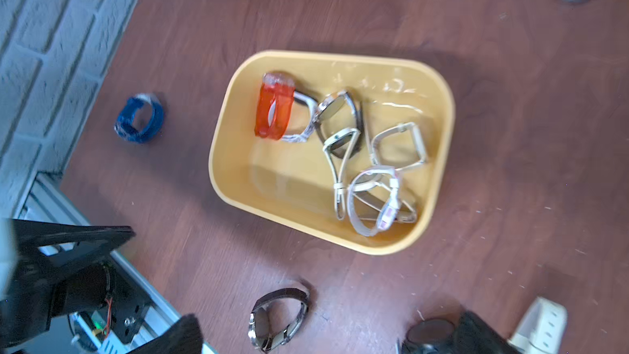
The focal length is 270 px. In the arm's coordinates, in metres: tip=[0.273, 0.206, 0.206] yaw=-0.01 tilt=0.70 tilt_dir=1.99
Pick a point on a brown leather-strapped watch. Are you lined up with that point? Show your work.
Brown leather-strapped watch: pixel (263, 340)
Spot straight below the gripper: (397, 260)
Offset right in the image: about -0.148 m
Offset up in the image: about -0.086 m
Image right, in the arm's axes = (cos(yaw), sin(yaw)) = (cos(-0.01), sin(-0.01)) = (1.000, -0.010)
Image up, in the arm's axes = (-sin(yaw), cos(yaw)) = (0.010, 1.000)
Move = offset right * image right + offset up * image up = -0.148 * (1.000, -0.010) + (-0.086) * (0.010, 1.000) = (-0.149, -0.085) m
Target = tip + move = (0.273, 0.206) + (-0.149, -0.085) = (0.124, 0.121) m
Length of the move = sqrt((-0.149)^2 + (-0.085)^2) = 0.172 m
Lined up (within 0.02 m)? 0.172 >= 0.02, so no
